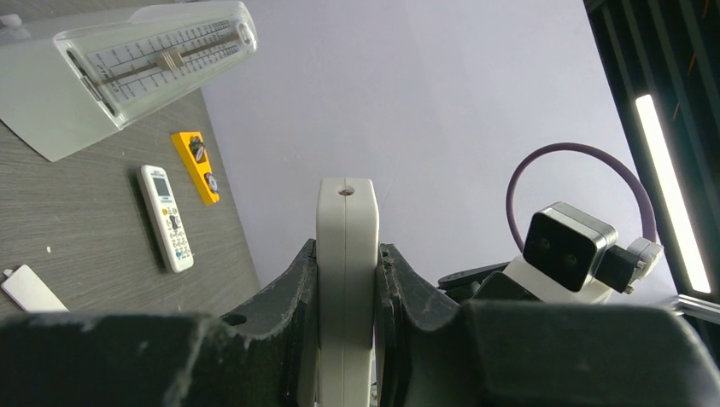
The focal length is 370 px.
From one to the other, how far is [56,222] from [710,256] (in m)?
2.79

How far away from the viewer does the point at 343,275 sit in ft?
0.39

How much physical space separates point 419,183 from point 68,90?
67.7 cm

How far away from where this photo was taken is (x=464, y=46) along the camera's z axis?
33.91 inches

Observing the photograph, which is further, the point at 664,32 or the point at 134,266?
the point at 664,32

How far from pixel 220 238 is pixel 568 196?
76.6 cm

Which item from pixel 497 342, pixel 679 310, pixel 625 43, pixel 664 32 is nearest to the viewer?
pixel 497 342

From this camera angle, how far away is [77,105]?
28.7 cm

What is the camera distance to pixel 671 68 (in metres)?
1.85

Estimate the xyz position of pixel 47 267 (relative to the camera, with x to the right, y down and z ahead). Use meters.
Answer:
(-0.239, 0.049, 0.278)

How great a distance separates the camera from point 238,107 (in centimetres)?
84.1

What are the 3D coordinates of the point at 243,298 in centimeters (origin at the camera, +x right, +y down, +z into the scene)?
(-21.4, 17.5, 67.7)

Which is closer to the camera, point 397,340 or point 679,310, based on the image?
point 397,340

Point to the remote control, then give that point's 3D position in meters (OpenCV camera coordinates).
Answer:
(346, 207), at (-0.004, 0.001, 0.116)

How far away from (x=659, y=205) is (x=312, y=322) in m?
2.75

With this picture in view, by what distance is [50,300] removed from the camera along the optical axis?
268 mm

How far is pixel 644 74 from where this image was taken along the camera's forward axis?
2027 millimetres

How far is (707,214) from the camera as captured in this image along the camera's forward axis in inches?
77.46
